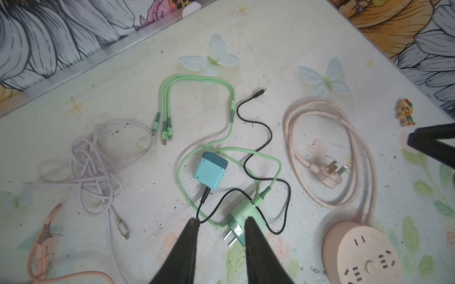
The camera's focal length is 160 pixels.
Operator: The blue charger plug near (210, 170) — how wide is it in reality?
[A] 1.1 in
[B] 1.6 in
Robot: [B] 1.6 in
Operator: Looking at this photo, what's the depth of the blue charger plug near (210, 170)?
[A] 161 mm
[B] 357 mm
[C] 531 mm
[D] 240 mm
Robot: [D] 240 mm
